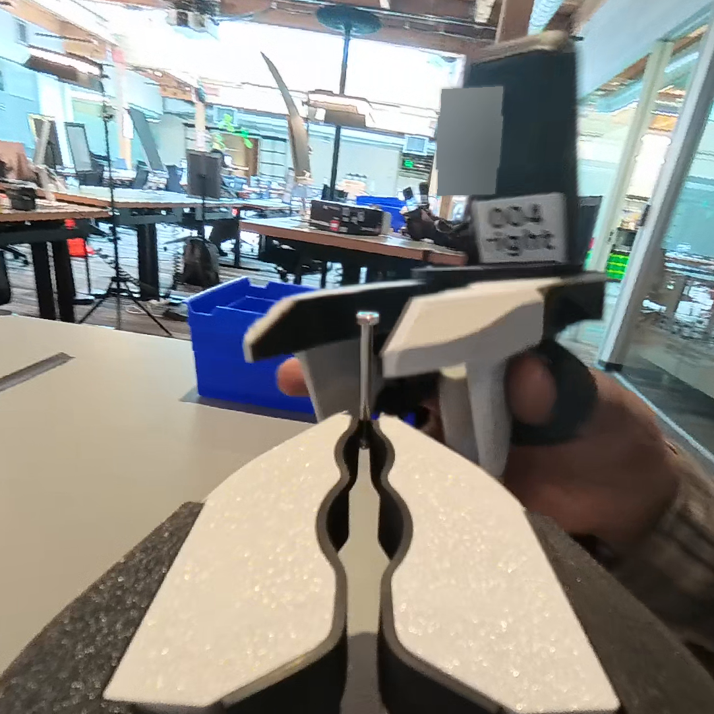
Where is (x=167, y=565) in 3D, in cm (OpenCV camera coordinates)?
(-2.9, 3.3, 7.8)

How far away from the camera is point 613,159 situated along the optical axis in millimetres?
5302

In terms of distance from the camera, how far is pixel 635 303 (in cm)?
403.6

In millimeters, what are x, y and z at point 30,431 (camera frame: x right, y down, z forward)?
(-282, 71, 464)

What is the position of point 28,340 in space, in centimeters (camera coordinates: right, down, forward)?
(-41.8, -1.0, 70.9)

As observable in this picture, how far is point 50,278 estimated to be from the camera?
317.8 centimetres

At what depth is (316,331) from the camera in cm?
16.9

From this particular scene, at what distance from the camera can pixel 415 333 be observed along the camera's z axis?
0.130 m

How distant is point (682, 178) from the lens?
379.7cm

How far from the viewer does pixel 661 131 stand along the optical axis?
4585mm

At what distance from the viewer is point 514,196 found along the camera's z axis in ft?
0.793

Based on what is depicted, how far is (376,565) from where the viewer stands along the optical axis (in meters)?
0.333
